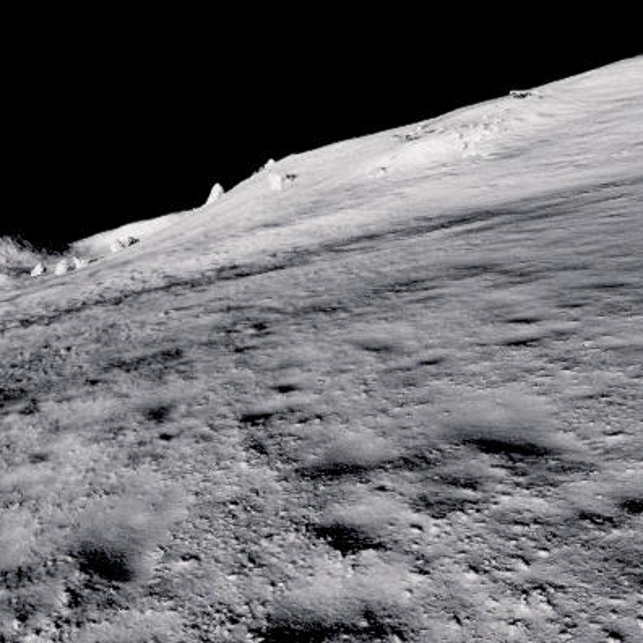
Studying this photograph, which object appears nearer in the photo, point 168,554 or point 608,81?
point 168,554

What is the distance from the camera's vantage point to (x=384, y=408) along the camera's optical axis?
6.92m

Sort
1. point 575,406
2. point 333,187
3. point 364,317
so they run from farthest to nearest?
point 333,187
point 364,317
point 575,406

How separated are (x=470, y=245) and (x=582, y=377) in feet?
37.8

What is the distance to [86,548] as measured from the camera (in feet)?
16.9

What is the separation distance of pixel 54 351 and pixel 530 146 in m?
39.4

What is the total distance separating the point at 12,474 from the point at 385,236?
21.4 m

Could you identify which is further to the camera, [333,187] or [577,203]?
[333,187]

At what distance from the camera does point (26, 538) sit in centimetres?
557

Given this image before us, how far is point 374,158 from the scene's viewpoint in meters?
56.5

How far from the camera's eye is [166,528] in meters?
5.20

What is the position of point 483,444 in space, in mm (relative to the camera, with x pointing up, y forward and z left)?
(-1248, 5554, -1609)

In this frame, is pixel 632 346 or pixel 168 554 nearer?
pixel 168 554

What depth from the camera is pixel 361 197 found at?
146 feet

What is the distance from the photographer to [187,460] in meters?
6.66

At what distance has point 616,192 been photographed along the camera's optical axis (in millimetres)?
21200

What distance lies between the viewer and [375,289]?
1437cm

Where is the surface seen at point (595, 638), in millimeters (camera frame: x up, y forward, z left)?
(-1827, 3222, -1548)

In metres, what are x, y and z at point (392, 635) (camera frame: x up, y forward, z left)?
(-2.04, 3.47, -0.44)

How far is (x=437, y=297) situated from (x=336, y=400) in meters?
5.22

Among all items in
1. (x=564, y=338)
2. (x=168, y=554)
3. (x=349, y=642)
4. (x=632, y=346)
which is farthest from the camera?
(x=564, y=338)

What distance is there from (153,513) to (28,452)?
13.5ft

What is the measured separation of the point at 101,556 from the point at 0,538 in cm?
174
